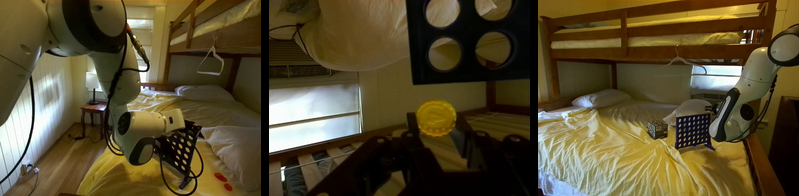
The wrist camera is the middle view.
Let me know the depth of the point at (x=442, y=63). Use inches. approximately 61.3in
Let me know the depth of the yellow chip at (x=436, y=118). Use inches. approximately 6.2in
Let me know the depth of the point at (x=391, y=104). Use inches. approximately 55.0in
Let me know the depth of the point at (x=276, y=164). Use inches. approximately 38.3in
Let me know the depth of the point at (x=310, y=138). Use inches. approximately 45.6in
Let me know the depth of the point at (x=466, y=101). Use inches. approximately 69.6in
